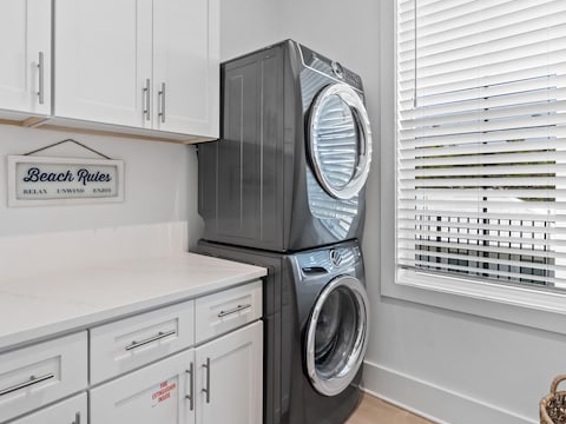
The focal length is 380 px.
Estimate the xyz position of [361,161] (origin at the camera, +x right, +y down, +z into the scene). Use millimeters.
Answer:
(427, -275, 2033)

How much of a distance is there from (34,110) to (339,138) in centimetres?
128

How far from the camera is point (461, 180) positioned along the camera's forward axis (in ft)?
6.28

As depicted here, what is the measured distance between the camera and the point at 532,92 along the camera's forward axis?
170cm

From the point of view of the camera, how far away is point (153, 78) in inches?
62.3

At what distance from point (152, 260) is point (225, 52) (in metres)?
1.36

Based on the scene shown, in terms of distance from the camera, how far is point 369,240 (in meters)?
2.29

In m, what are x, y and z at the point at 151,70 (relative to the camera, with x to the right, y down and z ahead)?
(-0.56, -0.60, 1.57)

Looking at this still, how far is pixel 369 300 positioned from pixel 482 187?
92 centimetres

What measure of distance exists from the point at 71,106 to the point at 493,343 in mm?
2134

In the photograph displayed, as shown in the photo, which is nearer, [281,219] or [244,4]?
[281,219]

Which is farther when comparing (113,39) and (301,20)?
(301,20)

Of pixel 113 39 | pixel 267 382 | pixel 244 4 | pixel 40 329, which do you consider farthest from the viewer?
pixel 244 4

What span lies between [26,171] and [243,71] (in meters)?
1.04

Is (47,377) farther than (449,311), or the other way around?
(449,311)

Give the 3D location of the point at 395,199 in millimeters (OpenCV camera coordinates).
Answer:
(644, -74, 2145)

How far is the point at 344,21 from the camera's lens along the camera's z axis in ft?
7.62

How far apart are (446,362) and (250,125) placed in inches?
63.2

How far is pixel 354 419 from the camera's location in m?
2.06

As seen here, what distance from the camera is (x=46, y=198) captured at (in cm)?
160

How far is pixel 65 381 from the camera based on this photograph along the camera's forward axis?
3.59 ft

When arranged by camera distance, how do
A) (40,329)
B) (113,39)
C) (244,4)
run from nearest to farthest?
(40,329)
(113,39)
(244,4)

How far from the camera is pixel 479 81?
6.07ft
